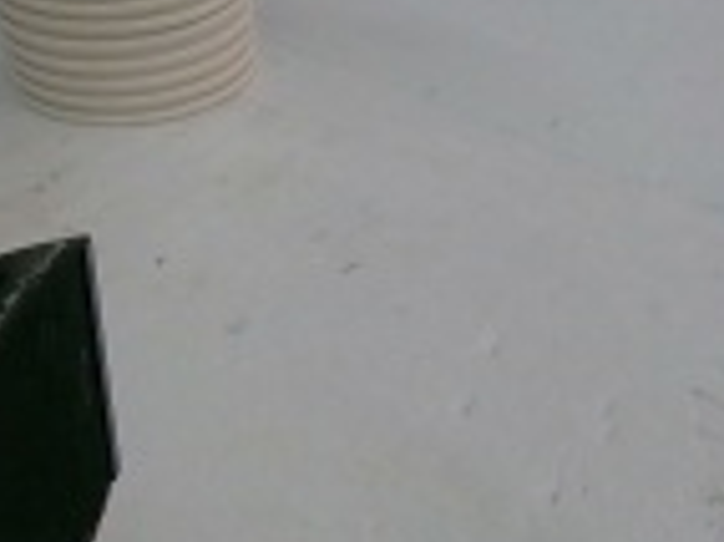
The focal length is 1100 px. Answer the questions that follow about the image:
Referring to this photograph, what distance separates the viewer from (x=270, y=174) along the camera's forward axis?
0.290 m

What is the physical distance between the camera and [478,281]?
0.254 m

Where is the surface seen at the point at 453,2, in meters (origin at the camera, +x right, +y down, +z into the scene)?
(0.031, -0.089, 0.375)

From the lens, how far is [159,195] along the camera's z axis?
0.283 meters

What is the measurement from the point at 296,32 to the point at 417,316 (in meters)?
0.145

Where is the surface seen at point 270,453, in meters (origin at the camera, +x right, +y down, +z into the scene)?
(-0.017, 0.035, 0.210)

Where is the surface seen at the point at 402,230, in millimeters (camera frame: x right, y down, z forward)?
(10, -9, 270)

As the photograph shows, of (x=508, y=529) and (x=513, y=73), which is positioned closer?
(x=508, y=529)

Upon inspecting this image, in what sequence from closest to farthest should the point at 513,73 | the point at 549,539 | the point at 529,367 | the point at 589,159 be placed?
the point at 549,539 < the point at 529,367 < the point at 589,159 < the point at 513,73

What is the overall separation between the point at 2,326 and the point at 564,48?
0.284 meters

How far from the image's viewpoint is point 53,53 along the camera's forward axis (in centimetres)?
30.3

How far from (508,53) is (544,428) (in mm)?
163

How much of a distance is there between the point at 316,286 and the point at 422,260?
0.087 ft

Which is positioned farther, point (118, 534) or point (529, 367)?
point (529, 367)

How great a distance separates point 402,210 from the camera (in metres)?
0.277

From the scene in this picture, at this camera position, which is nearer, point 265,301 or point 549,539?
point 549,539

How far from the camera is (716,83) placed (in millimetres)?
329

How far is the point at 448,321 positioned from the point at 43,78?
14.1cm

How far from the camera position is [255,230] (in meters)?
0.270

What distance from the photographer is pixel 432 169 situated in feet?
0.959

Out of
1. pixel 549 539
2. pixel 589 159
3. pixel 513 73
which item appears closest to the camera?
pixel 549 539

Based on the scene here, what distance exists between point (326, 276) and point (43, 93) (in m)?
0.111

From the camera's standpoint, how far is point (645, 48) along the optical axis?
34.7 cm
